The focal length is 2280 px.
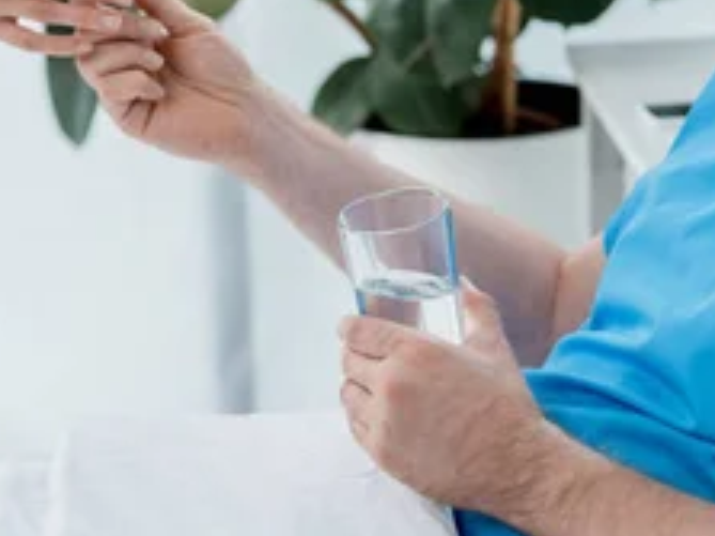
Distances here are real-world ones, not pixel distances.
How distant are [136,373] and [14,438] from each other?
203 millimetres

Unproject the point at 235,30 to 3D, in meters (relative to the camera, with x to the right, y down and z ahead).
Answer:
(-0.17, -0.33, 3.21)

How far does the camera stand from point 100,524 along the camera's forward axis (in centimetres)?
150

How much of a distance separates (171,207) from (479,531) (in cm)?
182

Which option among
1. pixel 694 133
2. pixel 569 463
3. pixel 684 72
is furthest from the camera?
pixel 684 72

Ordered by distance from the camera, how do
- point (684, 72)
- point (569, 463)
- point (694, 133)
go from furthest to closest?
point (684, 72)
point (694, 133)
point (569, 463)

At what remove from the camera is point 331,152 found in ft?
6.44

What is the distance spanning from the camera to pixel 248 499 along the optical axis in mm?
1536

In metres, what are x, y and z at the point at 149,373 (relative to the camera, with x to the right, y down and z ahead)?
(-0.31, 0.16, 3.42)

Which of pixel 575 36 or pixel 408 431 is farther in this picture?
pixel 575 36

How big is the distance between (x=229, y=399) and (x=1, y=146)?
51cm

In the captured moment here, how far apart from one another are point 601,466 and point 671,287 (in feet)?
0.63

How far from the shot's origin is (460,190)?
9.41 ft

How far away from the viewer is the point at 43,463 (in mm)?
1750

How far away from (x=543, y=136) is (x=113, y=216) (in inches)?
29.8

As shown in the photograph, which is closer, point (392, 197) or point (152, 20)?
point (392, 197)

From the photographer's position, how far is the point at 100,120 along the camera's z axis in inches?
128

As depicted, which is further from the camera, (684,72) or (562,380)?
(684,72)

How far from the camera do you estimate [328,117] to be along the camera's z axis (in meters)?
2.91

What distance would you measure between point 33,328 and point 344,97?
729 millimetres

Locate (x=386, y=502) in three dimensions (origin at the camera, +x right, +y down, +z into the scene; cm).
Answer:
(2, 15, 152)

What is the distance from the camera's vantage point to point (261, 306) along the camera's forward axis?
3371mm

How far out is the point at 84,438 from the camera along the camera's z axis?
63.0 inches
